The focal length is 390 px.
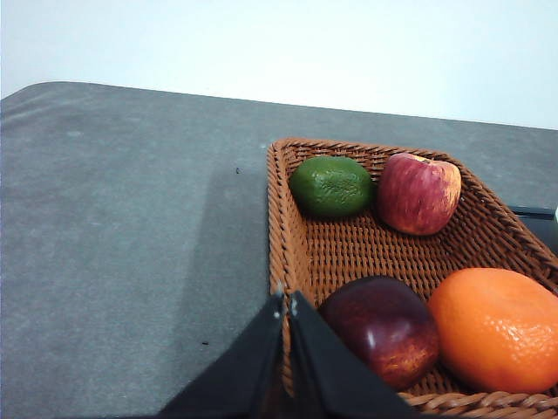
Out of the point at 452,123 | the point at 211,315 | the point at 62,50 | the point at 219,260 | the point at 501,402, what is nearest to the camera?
the point at 501,402

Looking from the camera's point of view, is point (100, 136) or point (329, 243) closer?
point (329, 243)

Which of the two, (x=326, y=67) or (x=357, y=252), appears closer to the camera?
(x=357, y=252)

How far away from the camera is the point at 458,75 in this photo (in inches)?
28.06

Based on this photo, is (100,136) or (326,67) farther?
(326,67)

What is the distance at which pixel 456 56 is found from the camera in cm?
69.6

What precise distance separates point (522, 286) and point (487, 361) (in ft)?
0.173

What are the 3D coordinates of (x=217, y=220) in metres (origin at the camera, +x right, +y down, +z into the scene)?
(-0.069, 0.011, 0.378)

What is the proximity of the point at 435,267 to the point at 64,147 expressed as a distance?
0.430 meters

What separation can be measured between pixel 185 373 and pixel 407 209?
0.217 metres

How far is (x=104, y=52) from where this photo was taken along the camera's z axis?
26.20 inches

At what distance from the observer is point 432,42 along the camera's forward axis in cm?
68.1

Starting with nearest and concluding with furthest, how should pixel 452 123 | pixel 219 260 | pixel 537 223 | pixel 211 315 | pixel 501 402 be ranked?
1. pixel 501 402
2. pixel 211 315
3. pixel 219 260
4. pixel 537 223
5. pixel 452 123

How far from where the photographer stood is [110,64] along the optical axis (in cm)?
67.5

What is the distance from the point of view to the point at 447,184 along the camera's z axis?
1.106 ft

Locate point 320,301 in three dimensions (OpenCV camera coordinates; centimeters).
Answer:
(2.2, 6.7, 28.5)

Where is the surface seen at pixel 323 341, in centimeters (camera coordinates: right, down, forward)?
(0.8, 3.1, 9.3)

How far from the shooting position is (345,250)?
0.341 m

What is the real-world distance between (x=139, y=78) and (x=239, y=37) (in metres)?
0.189

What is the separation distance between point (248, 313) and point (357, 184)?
152mm

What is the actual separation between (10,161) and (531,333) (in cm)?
49.5

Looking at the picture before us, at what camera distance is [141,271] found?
307mm

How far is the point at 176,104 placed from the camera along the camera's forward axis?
25.68 inches
